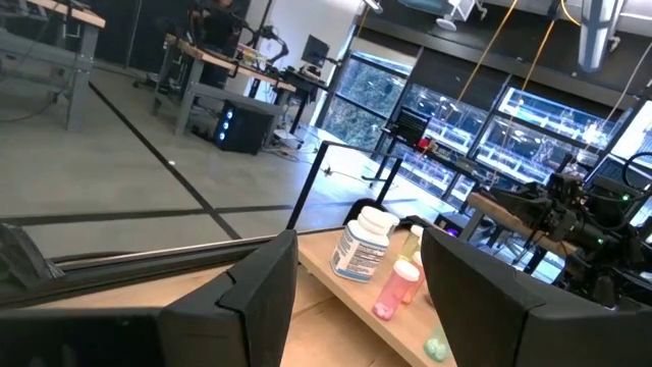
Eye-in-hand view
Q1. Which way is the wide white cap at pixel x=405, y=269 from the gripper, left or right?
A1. Looks like right.

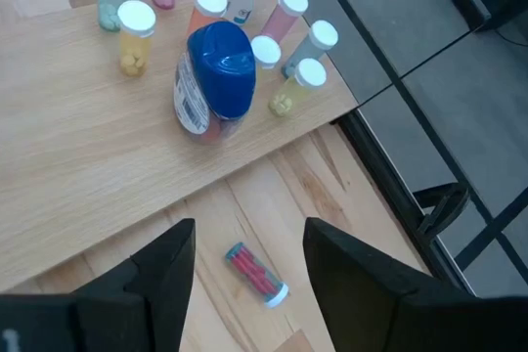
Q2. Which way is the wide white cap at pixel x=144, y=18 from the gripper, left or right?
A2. Looks like left.

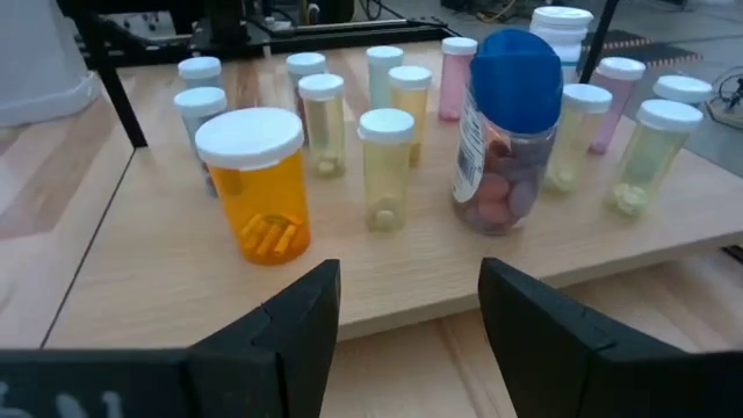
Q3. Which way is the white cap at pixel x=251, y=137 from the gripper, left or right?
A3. Looks like left.

